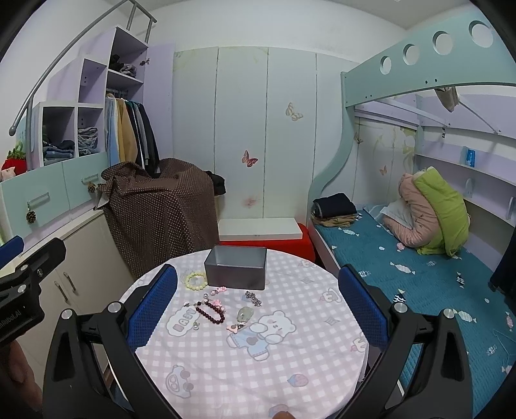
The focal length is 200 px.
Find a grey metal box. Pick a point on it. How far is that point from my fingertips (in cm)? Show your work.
Where the fingertips would meet: at (259, 264), depth: about 12.9 cm
Grey metal box: at (232, 267), depth: about 43.3 cm
Forward = object depth - fingertip depth = 43.3 - 12.9 = 30.4 cm
Right of the fingertips: about -5.9 cm
Down from the fingertips: about 9.1 cm
Distance = sqrt(forward^2 + right^2 + down^2) = sqrt(30.4^2 + (-5.9)^2 + 9.1^2) = 32.3 cm
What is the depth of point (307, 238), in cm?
140.6
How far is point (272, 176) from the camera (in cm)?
156.5
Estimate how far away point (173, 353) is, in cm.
26.7
